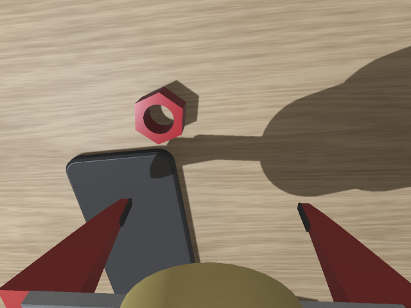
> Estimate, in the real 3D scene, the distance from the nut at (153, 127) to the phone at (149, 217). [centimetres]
6.5
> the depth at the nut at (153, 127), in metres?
0.158
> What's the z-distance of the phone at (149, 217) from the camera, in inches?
7.3
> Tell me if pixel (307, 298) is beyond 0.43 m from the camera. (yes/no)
no
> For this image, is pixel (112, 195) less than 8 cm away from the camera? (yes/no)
no
